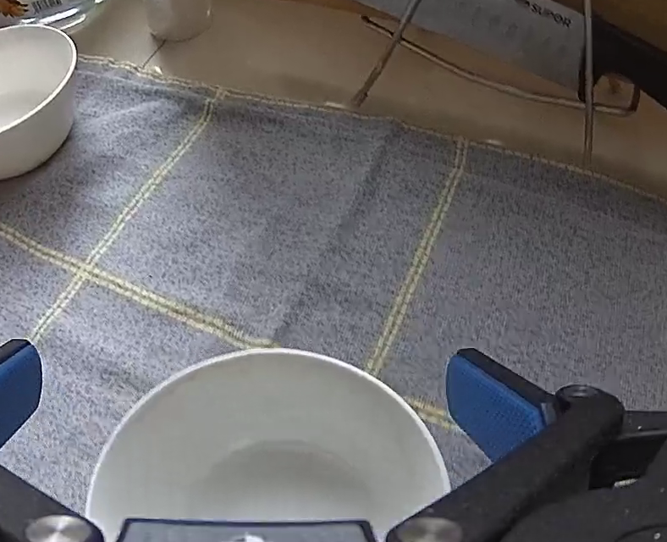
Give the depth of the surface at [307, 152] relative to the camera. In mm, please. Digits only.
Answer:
347
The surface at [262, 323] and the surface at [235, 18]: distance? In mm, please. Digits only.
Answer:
255
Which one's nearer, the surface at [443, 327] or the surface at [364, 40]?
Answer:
surface at [443, 327]
